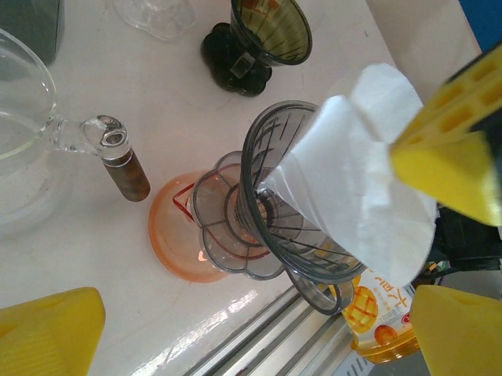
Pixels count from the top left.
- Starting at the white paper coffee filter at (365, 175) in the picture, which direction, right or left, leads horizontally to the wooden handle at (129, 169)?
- Left.
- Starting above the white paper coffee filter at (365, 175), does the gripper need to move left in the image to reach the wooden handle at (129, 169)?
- Yes.
